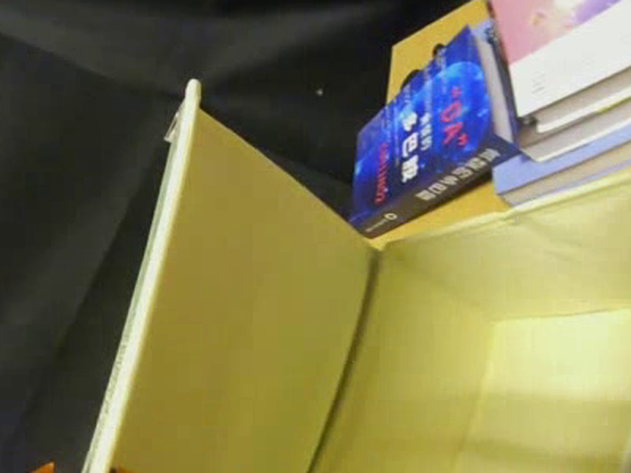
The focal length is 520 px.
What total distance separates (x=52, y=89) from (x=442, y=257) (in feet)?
3.185

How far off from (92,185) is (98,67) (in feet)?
1.045

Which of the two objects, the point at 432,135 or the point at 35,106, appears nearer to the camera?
the point at 432,135

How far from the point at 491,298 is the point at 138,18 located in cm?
90.2

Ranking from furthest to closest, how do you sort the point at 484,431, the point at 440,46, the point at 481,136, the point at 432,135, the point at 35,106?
1. the point at 35,106
2. the point at 440,46
3. the point at 432,135
4. the point at 481,136
5. the point at 484,431

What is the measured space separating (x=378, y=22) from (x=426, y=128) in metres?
0.389

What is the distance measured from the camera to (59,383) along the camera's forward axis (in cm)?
83.9

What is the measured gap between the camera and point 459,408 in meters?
0.363

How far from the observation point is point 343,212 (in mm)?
1152

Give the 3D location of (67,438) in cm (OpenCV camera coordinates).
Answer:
(-43.3, 44.3, 82.1)

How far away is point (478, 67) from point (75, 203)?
2.588 ft

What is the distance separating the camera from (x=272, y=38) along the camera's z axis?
3.057 feet

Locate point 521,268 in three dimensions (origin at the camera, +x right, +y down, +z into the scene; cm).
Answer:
(13.8, 2.1, 32.2)

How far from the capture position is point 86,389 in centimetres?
86.0

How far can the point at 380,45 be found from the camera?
907mm

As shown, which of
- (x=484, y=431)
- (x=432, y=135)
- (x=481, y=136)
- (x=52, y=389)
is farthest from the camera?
(x=52, y=389)

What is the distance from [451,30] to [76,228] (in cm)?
79.1

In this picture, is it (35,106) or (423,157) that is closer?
(423,157)

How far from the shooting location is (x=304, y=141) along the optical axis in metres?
1.124

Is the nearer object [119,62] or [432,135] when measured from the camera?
[432,135]

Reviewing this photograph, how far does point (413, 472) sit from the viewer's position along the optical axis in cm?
32.6

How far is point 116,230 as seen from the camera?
3.145 ft

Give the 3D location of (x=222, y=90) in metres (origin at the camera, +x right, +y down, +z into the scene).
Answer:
(-0.179, -0.352, 1.053)
